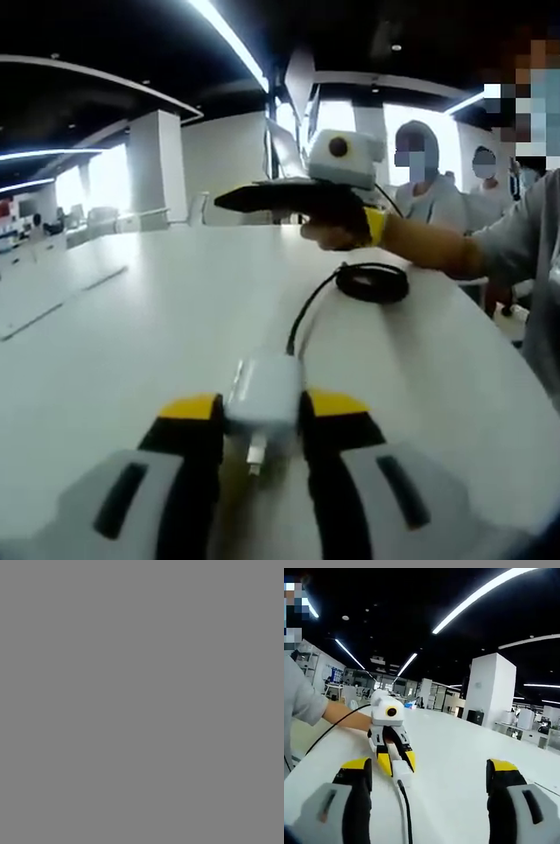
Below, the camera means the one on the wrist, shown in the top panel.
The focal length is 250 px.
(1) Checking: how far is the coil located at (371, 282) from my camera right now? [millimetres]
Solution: 274 millimetres
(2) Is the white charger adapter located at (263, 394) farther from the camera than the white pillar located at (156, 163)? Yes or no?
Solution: No
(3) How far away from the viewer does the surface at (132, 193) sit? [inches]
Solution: 157.4 inches
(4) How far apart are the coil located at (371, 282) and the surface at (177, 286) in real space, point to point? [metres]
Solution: 0.258 metres
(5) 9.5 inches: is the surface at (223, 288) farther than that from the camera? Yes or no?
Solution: Yes
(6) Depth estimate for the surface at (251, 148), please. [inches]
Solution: 173.6 inches
